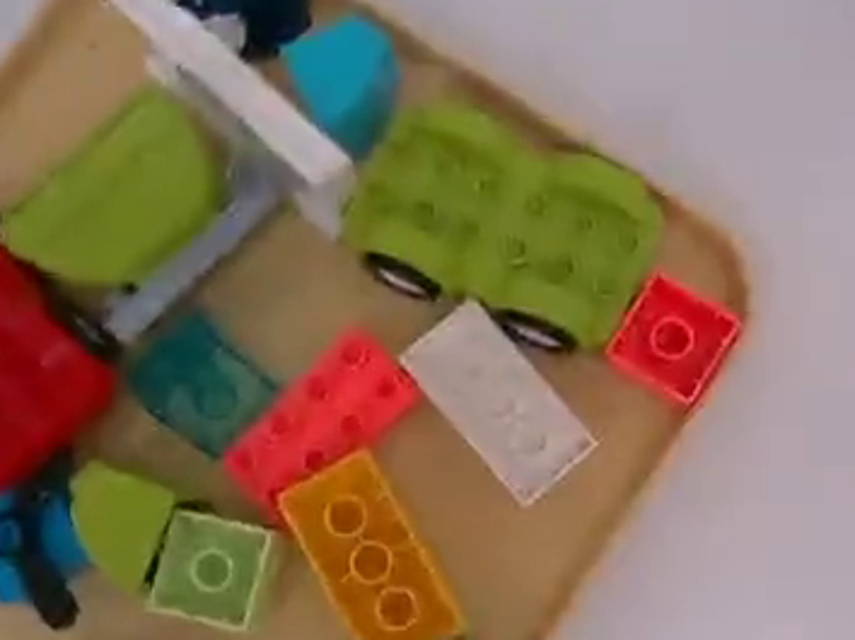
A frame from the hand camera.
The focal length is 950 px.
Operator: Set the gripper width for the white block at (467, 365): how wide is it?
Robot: 3.1 centimetres
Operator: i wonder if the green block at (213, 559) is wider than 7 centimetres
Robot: No
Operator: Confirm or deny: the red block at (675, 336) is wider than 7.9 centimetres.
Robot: No
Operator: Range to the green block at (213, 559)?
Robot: 29.1 centimetres
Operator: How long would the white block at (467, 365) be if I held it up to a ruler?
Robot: 6.4 centimetres
